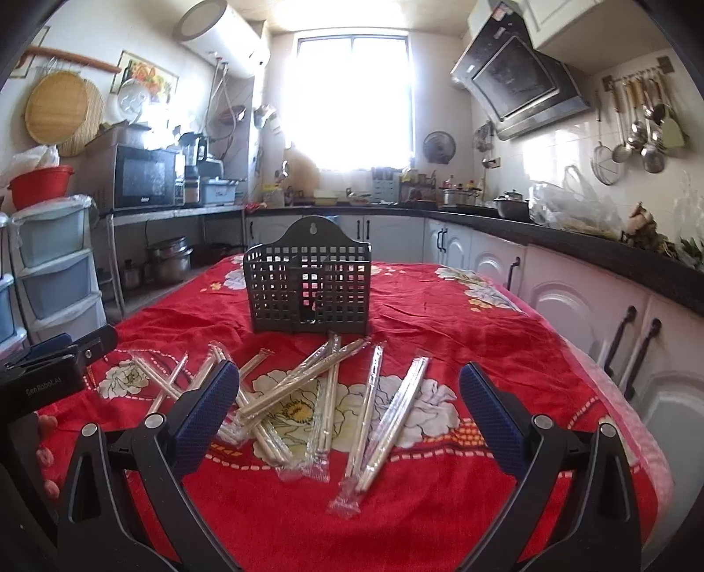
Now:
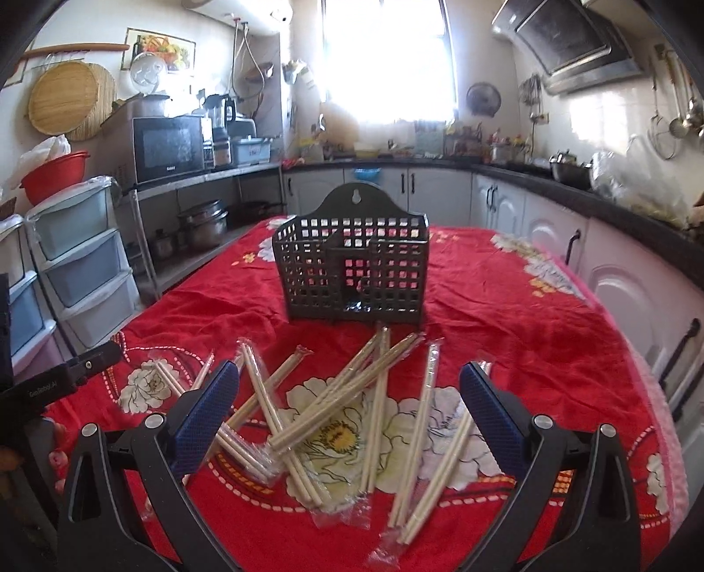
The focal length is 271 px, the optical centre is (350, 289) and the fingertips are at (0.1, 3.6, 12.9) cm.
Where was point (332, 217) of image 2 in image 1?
[293, 246]
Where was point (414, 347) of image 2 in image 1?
[361, 348]
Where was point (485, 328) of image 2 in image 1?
[424, 333]
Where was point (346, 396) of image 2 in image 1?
[303, 380]
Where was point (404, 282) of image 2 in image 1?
[352, 297]
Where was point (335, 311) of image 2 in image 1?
[294, 324]
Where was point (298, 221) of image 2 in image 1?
[264, 248]
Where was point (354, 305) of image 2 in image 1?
[310, 319]
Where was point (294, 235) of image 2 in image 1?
[260, 259]
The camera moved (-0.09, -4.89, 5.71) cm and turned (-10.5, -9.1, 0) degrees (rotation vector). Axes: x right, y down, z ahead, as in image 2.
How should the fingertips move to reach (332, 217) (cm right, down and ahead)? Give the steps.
In image 1: (293, 246)
Lens distortion: small
Corrected for the turn = (293, 246) rotated by (10.5, 9.1, 0) degrees = (335, 194)
Parallax in y = 194 - 217 = -23 px
Pixels from centre = 194 - 289 = -95 px
Depth = (focal length * move down - pixels from centre * move ahead) / parallax = (271 * (-4.89) - (-95) * 5.71) / (-23) = (-1325.19 - (-542.45)) / (-23) = -782.74 / (-23) = 34.0 cm
Right of the camera ~ -2.2 cm
Down from the camera ~ -9.2 cm
Offset = (right, down, depth) - fingertips = (-2.2, -9.2, 34.0) - (0.1, 3.6, 12.9) = (-2.3, -12.8, 21.1) cm
Between the fingers? no
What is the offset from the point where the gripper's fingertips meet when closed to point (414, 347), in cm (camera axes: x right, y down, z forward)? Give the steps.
In image 1: (361, 348)
Lens distortion: small
Corrected for the turn = (361, 348) rotated by (10.5, 9.1, 0) degrees = (404, 298)
Parallax in y = 298 - 347 = -49 px
Pixels from centre = 298 - 289 = 9 px
Depth = (focal length * move down - pixels from centre * move ahead) / parallax = (271 * (-4.89) - 9 * 5.71) / (-49) = (-1325.19 - 51.39) / (-49) = -1376.58 / (-49) = 28.1 cm
Right of the camera ~ 6.9 cm
Down from the camera ~ 6.3 cm
Offset = (right, down, depth) - fingertips = (6.9, 6.3, 28.1) - (0.1, 3.6, 12.9) = (6.8, 2.7, 15.2) cm
Between the fingers? no
